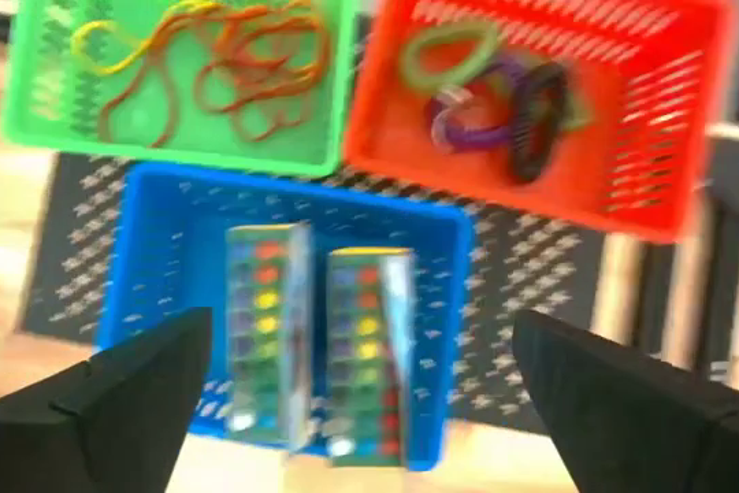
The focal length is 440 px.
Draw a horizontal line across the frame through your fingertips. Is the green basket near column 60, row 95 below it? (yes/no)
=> No
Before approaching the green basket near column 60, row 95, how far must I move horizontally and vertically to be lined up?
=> 6 inches left, 2 inches up
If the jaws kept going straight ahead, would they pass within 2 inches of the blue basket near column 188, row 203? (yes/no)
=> No
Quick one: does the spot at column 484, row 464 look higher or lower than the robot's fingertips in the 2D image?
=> Lower
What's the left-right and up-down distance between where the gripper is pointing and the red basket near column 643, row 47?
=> 6 inches right, 3 inches up
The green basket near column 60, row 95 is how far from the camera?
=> 9 inches
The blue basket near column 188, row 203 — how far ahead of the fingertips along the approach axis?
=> 5 inches
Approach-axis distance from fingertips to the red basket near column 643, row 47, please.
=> 6 inches
